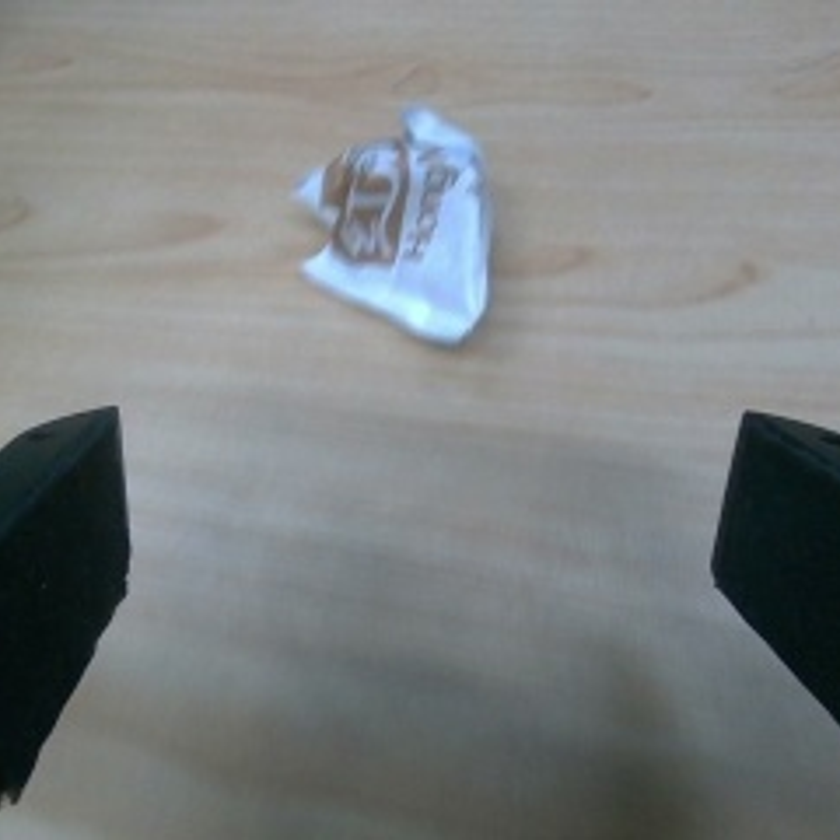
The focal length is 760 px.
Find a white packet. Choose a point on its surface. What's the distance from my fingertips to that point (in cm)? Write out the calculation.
Where the fingertips would meet: at (405, 463), depth ≈ 11.2 cm
White packet: at (400, 201), depth ≈ 14.7 cm
Ahead = object depth - fingertip depth = 14.7 - 11.2 = 3.5 cm
Right of the fingertips ≈ 0.2 cm
Down from the fingertips ≈ -4.9 cm
Total distance = sqrt(ahead^2 + right^2 + down^2) = sqrt(3.5^2 + 0.2^2 + (-4.9)^2) = 6.0 cm
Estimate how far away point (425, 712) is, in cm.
11.5
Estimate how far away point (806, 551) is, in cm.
7.8
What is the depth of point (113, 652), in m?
0.125
